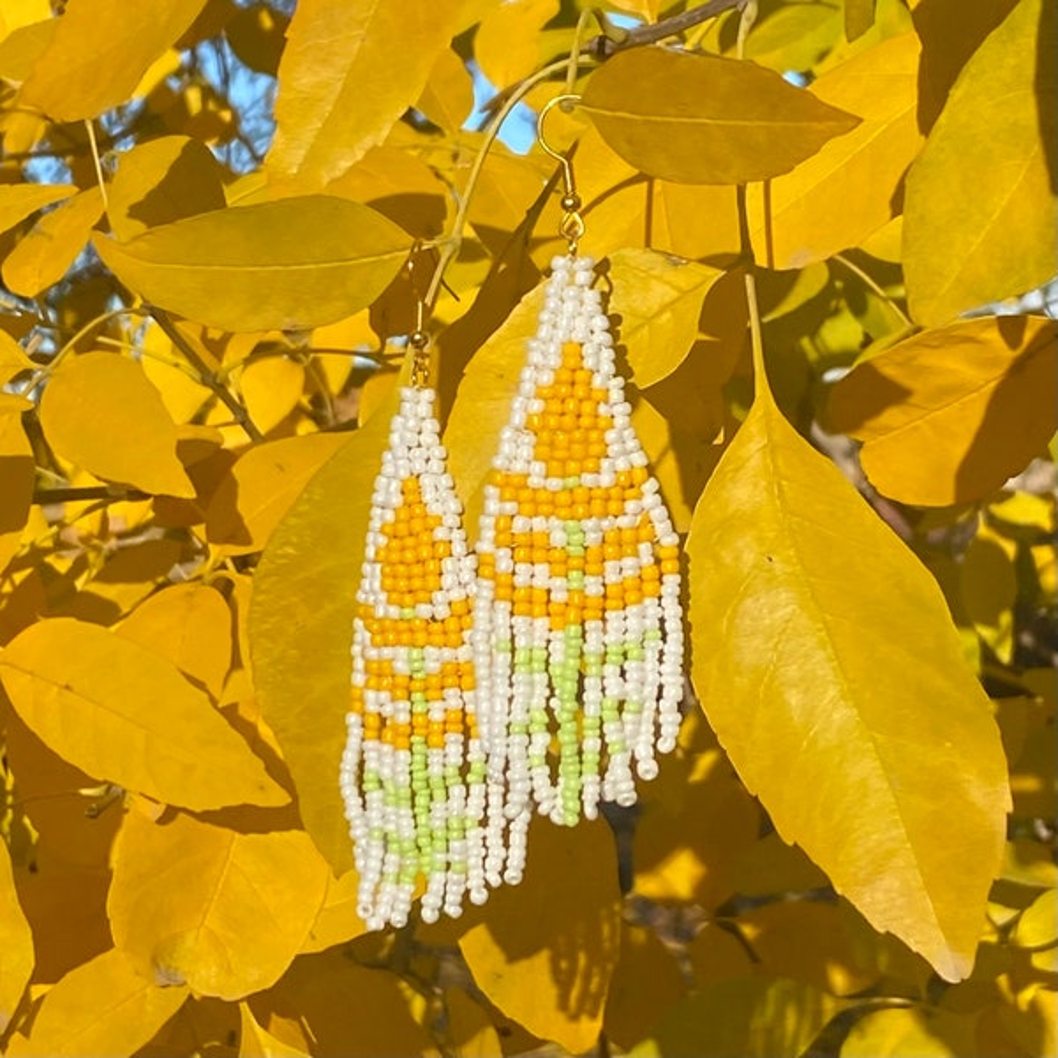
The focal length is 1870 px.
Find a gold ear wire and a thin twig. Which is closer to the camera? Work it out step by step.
Gold ear wire: at (568, 184), depth: about 26.5 cm
Thin twig: at (207, 374), depth: about 35.4 cm
Depths: 26.5 < 35.4
Closer to the camera: gold ear wire
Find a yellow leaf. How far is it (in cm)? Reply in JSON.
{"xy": [847, 688], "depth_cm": 23.9}
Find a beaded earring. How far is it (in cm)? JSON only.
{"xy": [575, 573], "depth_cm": 25.5}
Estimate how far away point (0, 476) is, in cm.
28.8
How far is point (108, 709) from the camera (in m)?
0.286
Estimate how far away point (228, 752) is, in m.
0.276
